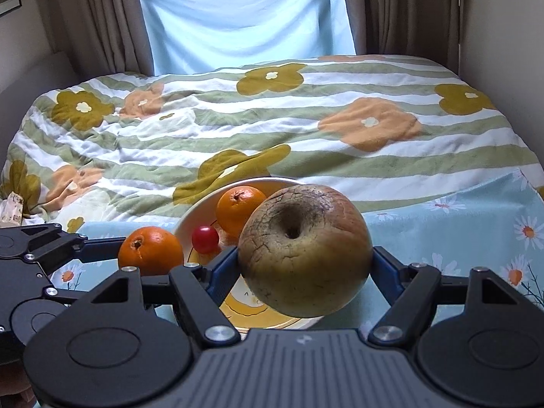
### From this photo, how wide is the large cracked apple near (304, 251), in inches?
About 2.4 inches.

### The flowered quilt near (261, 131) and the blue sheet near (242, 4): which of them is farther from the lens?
The blue sheet is deeper.

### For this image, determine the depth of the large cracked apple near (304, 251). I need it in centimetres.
I'd estimate 11.2 centimetres.

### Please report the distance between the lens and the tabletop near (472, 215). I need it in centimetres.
Roughly 30.9 centimetres from the viewpoint.

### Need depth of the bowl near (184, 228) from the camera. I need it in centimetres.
It's roughly 30.5 centimetres from the lens.

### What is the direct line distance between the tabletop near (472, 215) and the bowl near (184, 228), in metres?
I'd say 0.346 metres.

